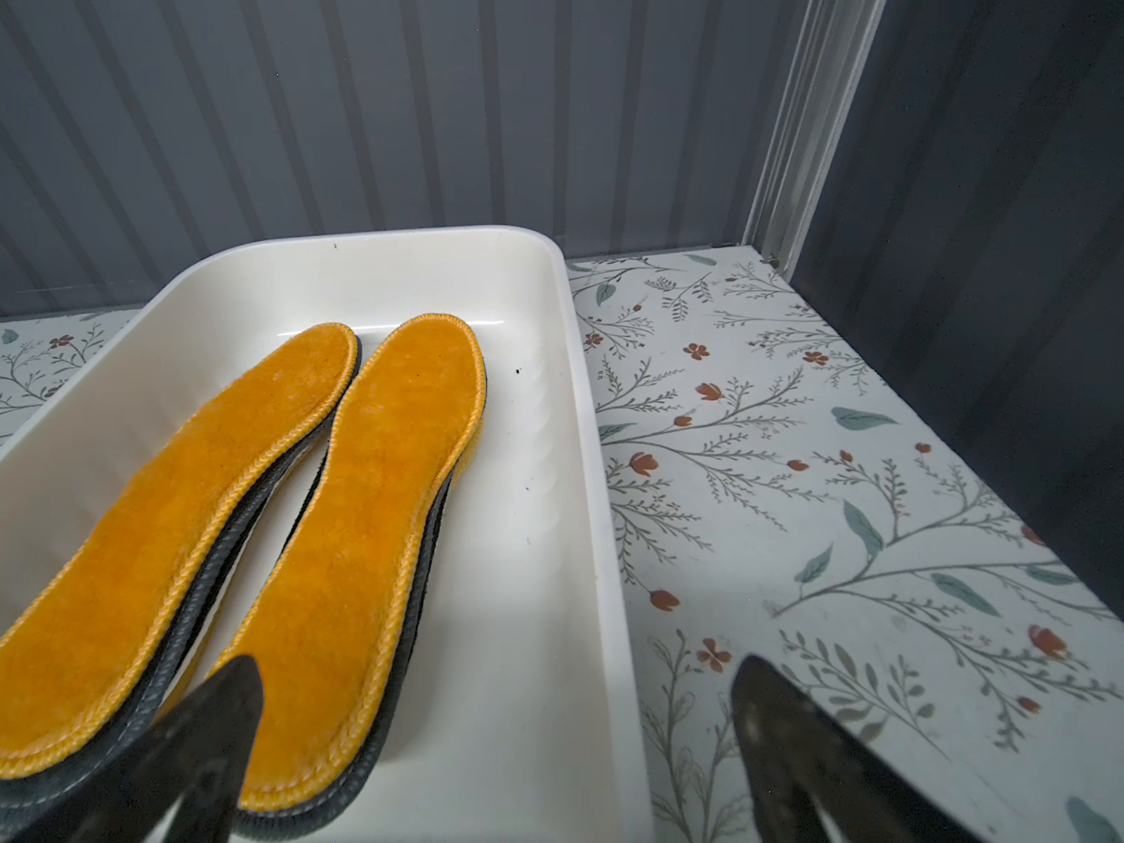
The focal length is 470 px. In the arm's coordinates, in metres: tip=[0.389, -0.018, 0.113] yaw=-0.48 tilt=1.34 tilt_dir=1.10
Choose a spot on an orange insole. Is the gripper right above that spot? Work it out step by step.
Orange insole: pixel (51, 683)
Where the gripper would land: (518, 818)
Offset right in the image ~ -0.160 m
Offset up in the image ~ 0.027 m
Image right, in the arm's axes = (cos(yaw), sin(yaw)) = (cos(-0.48), sin(-0.48)) = (0.887, -0.462)
Image up, in the arm's axes = (-sin(yaw), cos(yaw)) = (0.462, 0.887)
Move = offset right * image right + offset up * image up = -0.160 * (0.887, -0.462) + 0.027 * (0.462, 0.887) = (-0.129, 0.098) m
Goal = tip + move = (0.389, -0.018) + (-0.129, 0.098) = (0.260, 0.080) m
Length of the move = sqrt((-0.129)**2 + 0.098**2) = 0.162 m
Lined up (within 0.02 m)? 0.162 >= 0.02, so no
